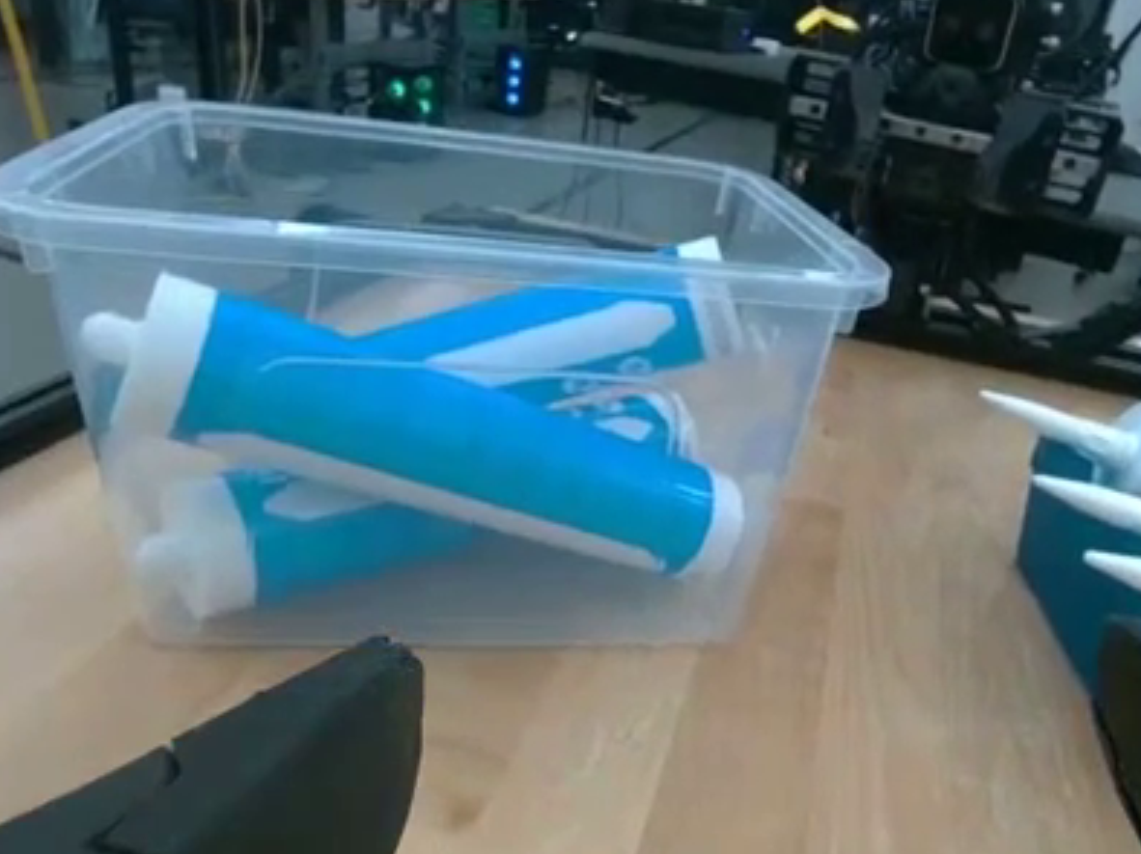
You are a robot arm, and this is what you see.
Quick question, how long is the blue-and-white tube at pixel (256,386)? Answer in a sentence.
That's around 0.201 m.
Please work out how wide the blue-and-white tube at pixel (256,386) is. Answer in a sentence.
My estimate is 0.042 m.
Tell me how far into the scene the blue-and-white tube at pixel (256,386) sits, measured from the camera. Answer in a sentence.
It's 0.263 m away.
